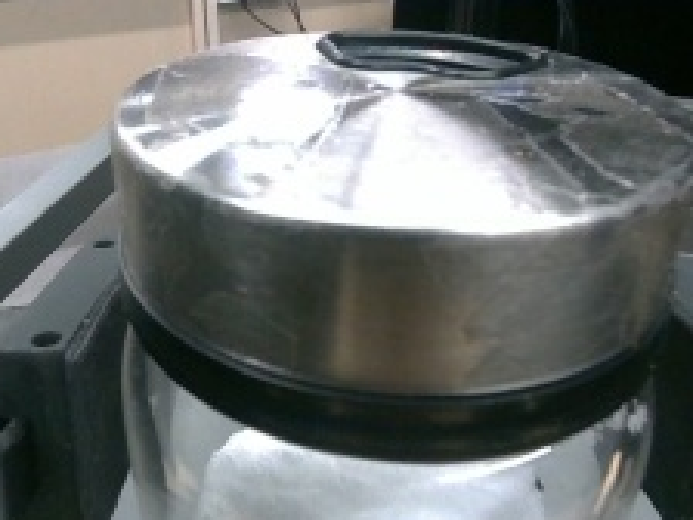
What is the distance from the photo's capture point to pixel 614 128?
0.069m

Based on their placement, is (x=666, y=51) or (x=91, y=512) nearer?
(x=91, y=512)

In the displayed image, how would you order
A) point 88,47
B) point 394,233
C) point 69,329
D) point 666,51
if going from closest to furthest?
point 394,233 < point 69,329 < point 666,51 < point 88,47

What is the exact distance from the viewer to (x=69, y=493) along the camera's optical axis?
0.250 feet

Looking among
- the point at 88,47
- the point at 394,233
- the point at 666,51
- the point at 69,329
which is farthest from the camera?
the point at 88,47

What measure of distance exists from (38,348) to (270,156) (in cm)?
3.4

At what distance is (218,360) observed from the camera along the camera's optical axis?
63 mm

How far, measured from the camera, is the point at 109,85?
4.807 ft

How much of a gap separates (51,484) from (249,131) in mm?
46

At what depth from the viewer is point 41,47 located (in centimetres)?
135.9

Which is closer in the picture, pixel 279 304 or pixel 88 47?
pixel 279 304

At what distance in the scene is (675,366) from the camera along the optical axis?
83 millimetres

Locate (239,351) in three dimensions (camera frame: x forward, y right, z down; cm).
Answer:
(6.1, -1.0, 0.8)

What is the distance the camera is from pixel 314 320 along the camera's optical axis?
5.7 centimetres

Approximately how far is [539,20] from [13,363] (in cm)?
114.3

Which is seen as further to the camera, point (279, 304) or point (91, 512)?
point (91, 512)

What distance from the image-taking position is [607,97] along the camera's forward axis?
0.076 meters

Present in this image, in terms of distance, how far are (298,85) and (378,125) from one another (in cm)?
1.4

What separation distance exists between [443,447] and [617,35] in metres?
1.113

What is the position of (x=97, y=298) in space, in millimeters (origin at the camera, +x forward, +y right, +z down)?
(81, -30, 5)

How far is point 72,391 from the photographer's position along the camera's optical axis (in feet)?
0.237

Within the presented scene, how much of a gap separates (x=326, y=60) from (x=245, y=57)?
1.1cm

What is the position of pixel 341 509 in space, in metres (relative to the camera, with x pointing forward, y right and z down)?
(0.064, -0.001, 0.023)
